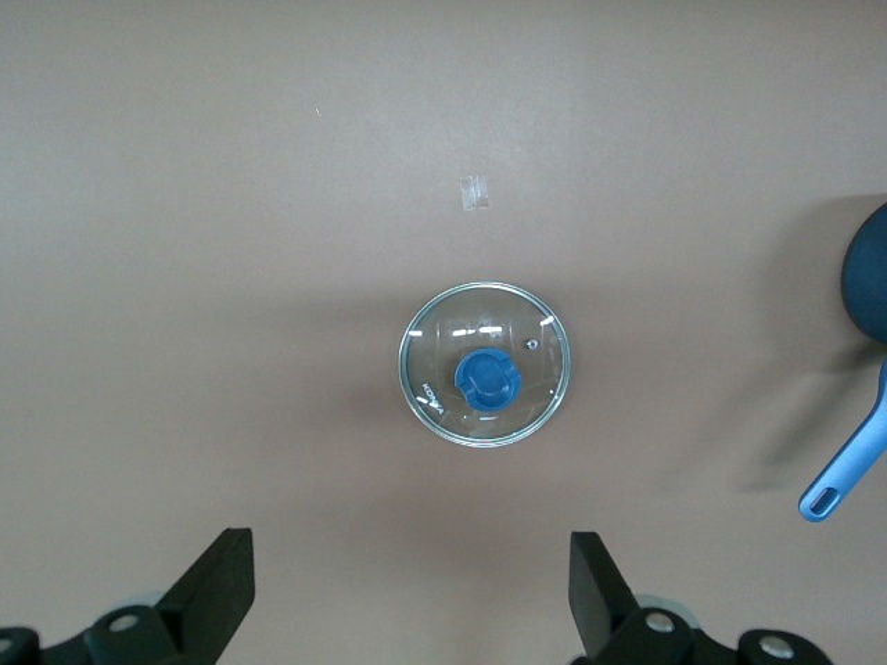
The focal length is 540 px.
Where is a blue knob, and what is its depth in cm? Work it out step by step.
Pixel: (488, 377)
Edges: (471, 352), (505, 406)
Size in pixels = sqrt((505 - 471)^2 + (406 - 352)^2) = 64 px
True size ≈ 5.9 cm
Depth = focal length * true size / size in pixels = 540 * 5.9 / 64 = 49.8 cm
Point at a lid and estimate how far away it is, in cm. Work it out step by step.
Pixel: (485, 349)
Edges: (399, 365), (568, 365)
Size in pixels = 568 - 399 = 169 px
True size ≈ 17.0 cm
Depth = focal length * true size / size in pixels = 540 * 17.0 / 169 = 54.3 cm
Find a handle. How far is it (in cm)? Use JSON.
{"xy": [866, 444], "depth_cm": 46.6}
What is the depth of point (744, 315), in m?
0.531
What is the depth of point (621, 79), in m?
0.481
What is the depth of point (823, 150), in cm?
49.4
